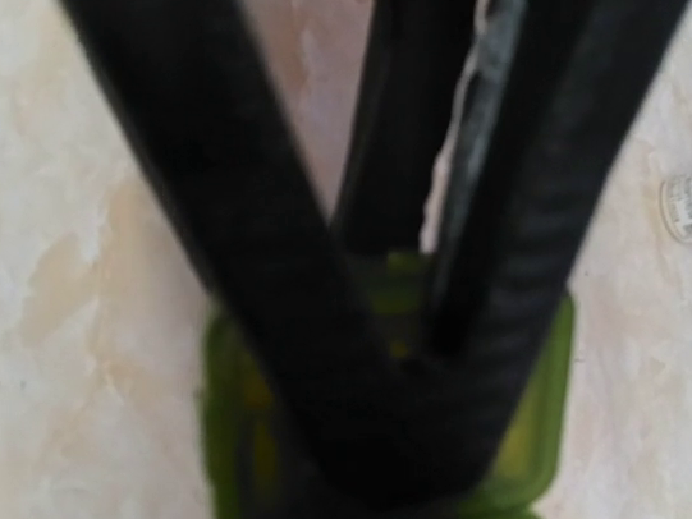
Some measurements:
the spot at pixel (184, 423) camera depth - 166mm
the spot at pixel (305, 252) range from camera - 47mm
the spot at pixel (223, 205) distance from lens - 43mm
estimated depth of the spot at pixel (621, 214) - 283mm
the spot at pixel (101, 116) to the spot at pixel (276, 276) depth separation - 122mm
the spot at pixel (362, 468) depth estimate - 56mm
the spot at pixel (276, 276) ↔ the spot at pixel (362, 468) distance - 20mm
